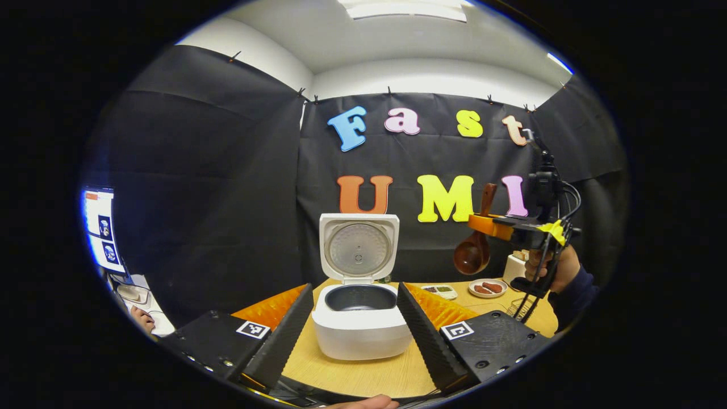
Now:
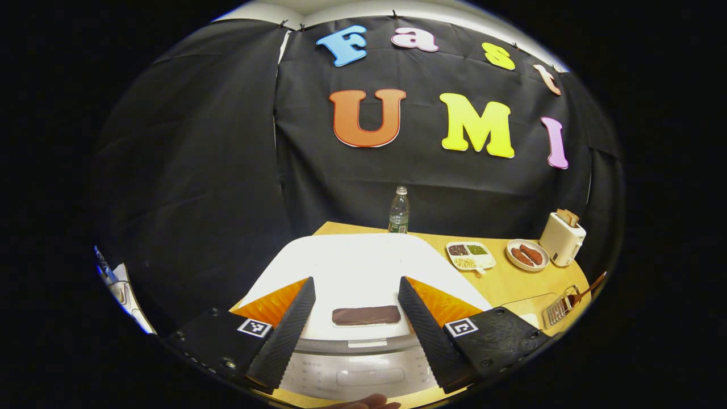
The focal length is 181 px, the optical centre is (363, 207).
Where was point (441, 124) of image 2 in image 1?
[417, 203]
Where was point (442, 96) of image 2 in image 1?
[419, 179]
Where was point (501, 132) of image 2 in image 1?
[465, 201]
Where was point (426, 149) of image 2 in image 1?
[406, 223]
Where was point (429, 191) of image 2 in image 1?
[408, 253]
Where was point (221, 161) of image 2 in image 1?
[254, 221]
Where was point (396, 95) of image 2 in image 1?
[385, 181]
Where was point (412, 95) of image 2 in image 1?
[396, 180]
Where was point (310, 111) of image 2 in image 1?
[322, 191]
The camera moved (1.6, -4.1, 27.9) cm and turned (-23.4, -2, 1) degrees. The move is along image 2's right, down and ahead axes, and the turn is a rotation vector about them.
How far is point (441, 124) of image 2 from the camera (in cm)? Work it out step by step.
Same point in image 1: (417, 203)
Lens distortion: too large to triangulate
Estimated depth: about 63.1 cm
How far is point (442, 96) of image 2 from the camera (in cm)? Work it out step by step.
Same point in image 1: (419, 179)
Lens distortion: too large to triangulate
Estimated depth: about 58.4 cm
